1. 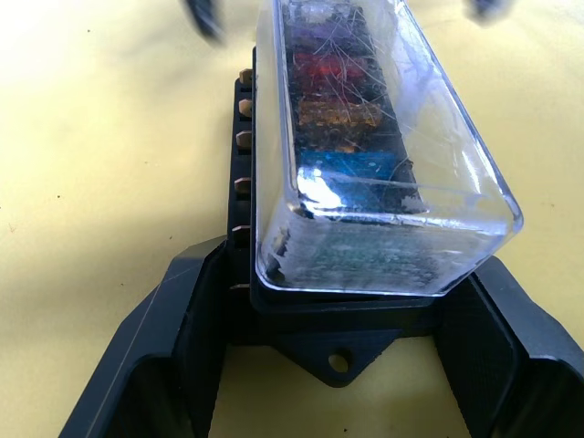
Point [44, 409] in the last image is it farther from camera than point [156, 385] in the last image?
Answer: yes
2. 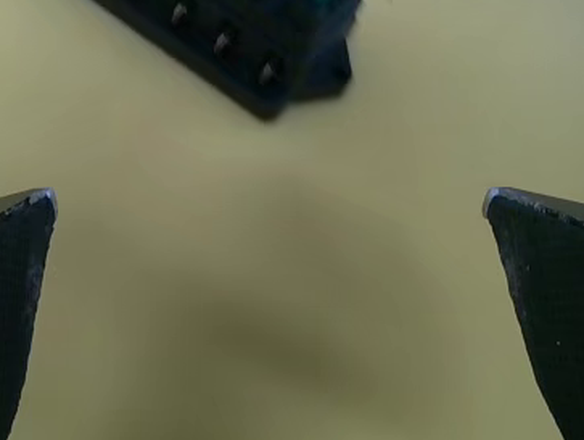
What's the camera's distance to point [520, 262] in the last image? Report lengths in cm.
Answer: 9.8cm
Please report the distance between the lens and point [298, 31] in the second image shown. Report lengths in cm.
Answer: 17.1cm
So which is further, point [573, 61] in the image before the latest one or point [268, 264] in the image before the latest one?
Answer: point [573, 61] in the image before the latest one
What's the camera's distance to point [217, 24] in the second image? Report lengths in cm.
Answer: 17.9cm
